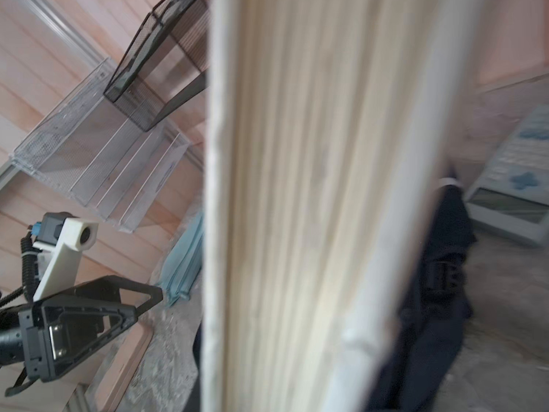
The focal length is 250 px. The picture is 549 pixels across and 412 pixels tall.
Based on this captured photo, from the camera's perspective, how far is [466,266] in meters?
0.293

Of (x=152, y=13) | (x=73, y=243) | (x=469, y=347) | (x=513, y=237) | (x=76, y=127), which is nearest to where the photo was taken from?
(x=73, y=243)

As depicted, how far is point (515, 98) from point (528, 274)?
0.238 metres

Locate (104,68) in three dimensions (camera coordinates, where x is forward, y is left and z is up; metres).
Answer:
(0.608, 0.456, 0.346)

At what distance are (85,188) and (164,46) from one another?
388 mm

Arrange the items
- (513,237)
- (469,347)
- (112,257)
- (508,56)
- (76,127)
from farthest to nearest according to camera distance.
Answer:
1. (112,257)
2. (76,127)
3. (508,56)
4. (513,237)
5. (469,347)

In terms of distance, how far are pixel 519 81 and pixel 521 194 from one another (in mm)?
195

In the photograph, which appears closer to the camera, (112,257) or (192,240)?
(192,240)

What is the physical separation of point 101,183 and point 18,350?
0.474m

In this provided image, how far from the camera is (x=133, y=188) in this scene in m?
0.671

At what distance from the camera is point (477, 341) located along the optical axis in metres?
0.256

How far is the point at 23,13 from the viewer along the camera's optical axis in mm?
553

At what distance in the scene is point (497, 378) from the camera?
0.777 feet

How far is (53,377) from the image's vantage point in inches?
7.68

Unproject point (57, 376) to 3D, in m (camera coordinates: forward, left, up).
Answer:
(0.196, 0.191, -0.141)

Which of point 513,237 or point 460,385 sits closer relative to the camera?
point 460,385

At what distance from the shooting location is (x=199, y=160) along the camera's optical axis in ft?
2.972

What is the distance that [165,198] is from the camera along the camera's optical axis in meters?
0.835

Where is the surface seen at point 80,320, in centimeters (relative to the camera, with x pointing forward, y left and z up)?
(21.7, 18.7, -10.4)

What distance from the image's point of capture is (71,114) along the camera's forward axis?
22.04 inches

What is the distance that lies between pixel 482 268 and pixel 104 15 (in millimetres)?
853

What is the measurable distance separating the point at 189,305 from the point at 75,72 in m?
0.687
